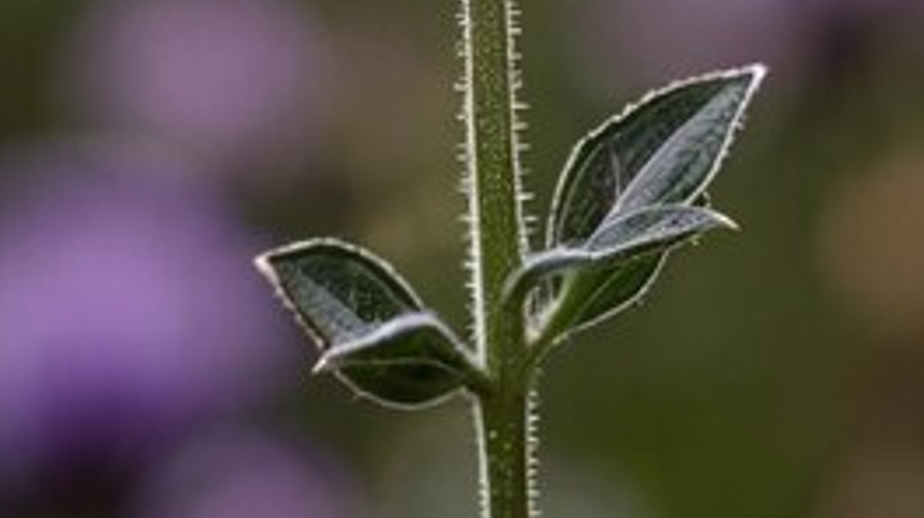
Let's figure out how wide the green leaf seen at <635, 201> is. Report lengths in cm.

0.8 cm

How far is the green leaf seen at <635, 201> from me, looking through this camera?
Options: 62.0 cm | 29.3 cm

29.3 cm

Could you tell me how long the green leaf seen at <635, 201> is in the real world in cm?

1.9 cm

